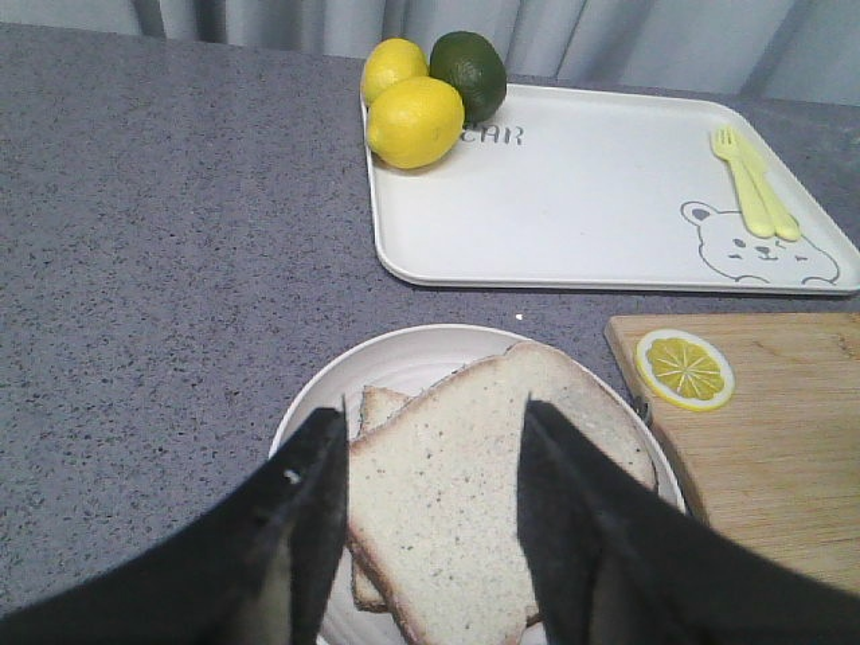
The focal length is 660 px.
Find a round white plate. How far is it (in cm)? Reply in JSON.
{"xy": [405, 362], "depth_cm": 36.9}
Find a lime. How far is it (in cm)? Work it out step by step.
Pixel: (464, 59)
Opposite edges: (443, 37), (498, 106)
Apparent span = sqrt((498 - 443)^2 + (106 - 37)^2) = 88 px
True span ≈ 7.4 cm
Depth = focal length * true span / apparent span = 660 * 7.4 / 88 = 55.5 cm
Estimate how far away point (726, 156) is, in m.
0.60
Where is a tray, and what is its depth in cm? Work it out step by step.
Pixel: (583, 188)
Opposite edges: (370, 183), (808, 192)
Apparent span = sqrt((808 - 370)^2 + (192 - 183)^2) = 438 px
True span ≈ 37.4 cm
Depth = focal length * true span / apparent span = 660 * 37.4 / 438 = 56.4 cm
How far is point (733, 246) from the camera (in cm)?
51.3
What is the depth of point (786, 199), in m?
0.57
